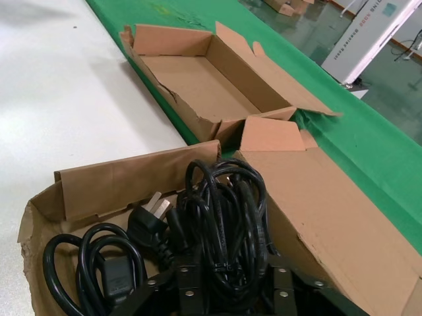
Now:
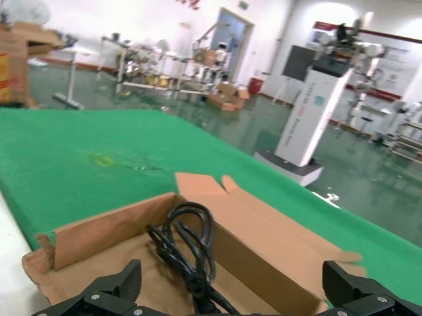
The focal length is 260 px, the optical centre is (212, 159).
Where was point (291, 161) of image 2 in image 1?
[335, 77]
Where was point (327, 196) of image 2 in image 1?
hidden
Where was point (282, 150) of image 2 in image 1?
[329, 63]
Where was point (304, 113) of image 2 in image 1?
[367, 23]
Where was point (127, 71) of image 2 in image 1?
out of view
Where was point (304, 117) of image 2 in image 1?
[364, 28]
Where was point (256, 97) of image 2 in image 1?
[323, 5]
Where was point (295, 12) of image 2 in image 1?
out of view
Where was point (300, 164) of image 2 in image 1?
[343, 81]
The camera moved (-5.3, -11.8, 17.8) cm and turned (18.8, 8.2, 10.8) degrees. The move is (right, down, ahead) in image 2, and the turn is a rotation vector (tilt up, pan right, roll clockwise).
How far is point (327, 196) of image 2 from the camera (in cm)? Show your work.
Match in image 1: hidden, so can't triangulate
Estimated depth ≈ 266.7 cm
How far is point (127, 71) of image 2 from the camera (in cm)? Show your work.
Match in image 1: out of view, so can't triangulate
Estimated depth ≈ 465.1 cm
